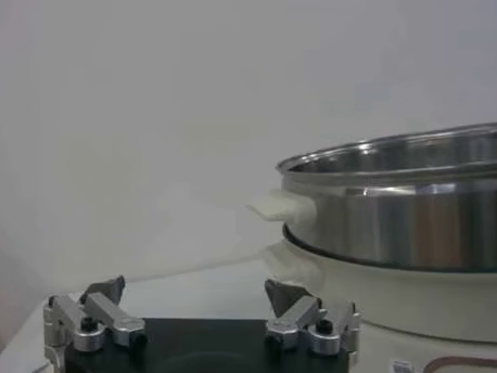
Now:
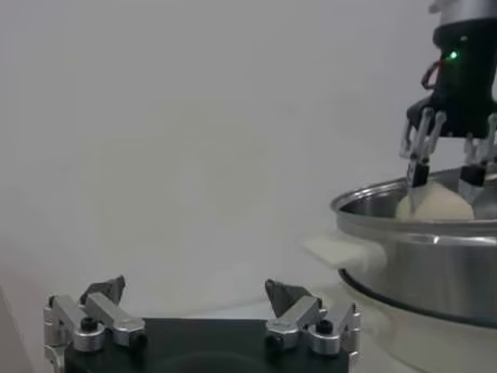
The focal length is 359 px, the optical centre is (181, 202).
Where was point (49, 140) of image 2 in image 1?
[11, 102]
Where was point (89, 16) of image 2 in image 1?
out of view
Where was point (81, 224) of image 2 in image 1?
[46, 189]
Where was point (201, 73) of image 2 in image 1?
[167, 36]
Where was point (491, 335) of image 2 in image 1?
[405, 277]
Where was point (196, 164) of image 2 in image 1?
[162, 129]
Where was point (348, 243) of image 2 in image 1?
[291, 198]
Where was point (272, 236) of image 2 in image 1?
[236, 203]
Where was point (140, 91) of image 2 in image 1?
[105, 53]
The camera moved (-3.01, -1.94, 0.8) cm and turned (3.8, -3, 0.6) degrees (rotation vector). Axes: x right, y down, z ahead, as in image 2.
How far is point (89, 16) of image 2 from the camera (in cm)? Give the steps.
Match in image 1: out of view, so can't triangulate
Depth by eye ≈ 63.4 cm
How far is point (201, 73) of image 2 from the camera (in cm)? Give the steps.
Match in image 1: (167, 36)
Lens distortion: small
Without the rotation = (167, 36) rotated by (-3.8, 3, -0.6) degrees = (184, 64)
Disparity in x = 184 - 201 = -17 px
Pixels from centre = 184 - 181 = 3 px
Depth = (focal length · move right - pixels from centre · move ahead) / disparity = (359 · (-3.01) - 3 · 0.8) / (-17) = (-1080.59 - 2.4) / (-17) = -1082.99 / (-17) = 63.7 cm
